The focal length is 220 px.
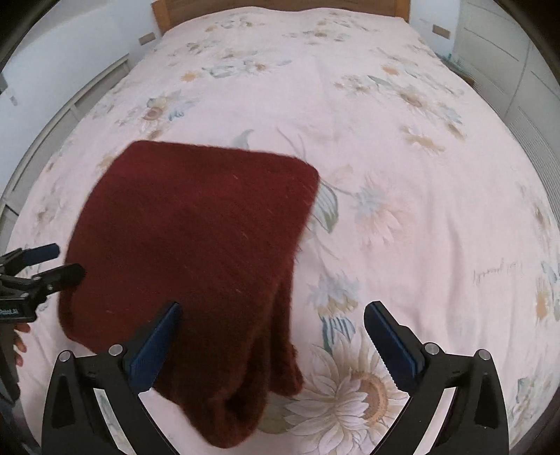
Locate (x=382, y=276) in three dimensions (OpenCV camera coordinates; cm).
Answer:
(10.2, 3.6, 18.8)

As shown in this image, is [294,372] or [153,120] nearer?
[294,372]

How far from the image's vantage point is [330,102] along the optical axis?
12.19 inches

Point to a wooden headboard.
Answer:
(280, 7)

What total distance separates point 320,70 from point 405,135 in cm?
27.7

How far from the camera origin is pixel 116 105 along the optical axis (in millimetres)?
479

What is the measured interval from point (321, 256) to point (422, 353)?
0.147 metres

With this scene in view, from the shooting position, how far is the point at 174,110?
1.175 feet

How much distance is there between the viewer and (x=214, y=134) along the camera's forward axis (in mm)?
293

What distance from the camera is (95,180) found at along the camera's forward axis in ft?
0.981

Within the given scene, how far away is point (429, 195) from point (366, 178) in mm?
86

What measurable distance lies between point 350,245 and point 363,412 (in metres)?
0.166

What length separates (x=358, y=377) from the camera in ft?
0.500

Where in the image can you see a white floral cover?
(420, 209)

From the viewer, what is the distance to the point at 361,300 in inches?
7.17

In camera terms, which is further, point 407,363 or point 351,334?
point 351,334

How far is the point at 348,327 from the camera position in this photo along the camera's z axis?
17.4 cm

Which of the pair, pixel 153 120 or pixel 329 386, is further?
pixel 153 120

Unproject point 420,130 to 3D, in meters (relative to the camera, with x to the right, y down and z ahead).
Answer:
(0.239, -0.179, 0.265)
